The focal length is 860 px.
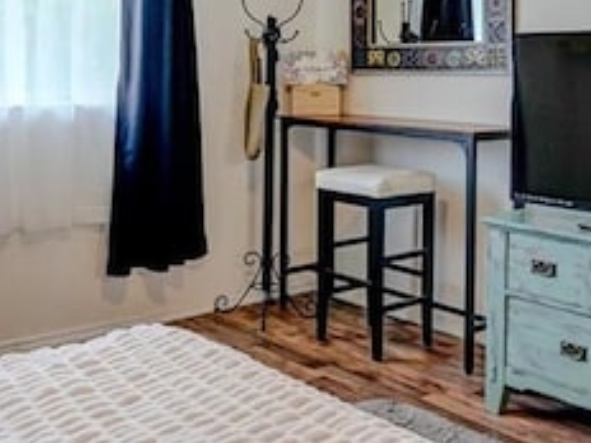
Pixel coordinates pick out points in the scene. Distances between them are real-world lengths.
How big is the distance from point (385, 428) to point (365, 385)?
189 centimetres

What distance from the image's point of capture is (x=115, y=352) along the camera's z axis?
2.10 metres

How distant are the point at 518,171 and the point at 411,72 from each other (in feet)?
3.63

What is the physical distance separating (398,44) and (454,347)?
1.52 meters

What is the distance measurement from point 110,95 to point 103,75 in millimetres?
105

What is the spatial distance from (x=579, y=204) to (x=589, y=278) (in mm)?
304

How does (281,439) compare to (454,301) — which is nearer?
(281,439)

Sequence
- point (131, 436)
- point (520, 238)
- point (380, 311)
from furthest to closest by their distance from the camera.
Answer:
point (380, 311)
point (520, 238)
point (131, 436)

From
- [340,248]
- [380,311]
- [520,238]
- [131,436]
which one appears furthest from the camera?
[340,248]

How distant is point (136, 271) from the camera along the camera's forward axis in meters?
4.24

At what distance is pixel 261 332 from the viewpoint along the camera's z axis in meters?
4.28

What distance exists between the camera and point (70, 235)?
3.96 m

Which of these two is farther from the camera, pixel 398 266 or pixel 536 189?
pixel 398 266

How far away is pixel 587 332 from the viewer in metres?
3.16

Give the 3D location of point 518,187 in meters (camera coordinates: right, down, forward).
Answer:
(0.87, -0.15, 3.48)

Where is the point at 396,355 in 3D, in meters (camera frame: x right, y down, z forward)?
(0.44, 0.59, 4.04)

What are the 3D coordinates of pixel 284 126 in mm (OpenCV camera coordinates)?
(-67, -505, 4451)

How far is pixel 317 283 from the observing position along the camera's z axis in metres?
4.50

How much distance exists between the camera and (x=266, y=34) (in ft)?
14.7

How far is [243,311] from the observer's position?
462 cm

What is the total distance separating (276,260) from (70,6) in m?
1.81

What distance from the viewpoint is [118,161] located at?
393 cm

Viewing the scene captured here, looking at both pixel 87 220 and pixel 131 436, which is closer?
pixel 131 436
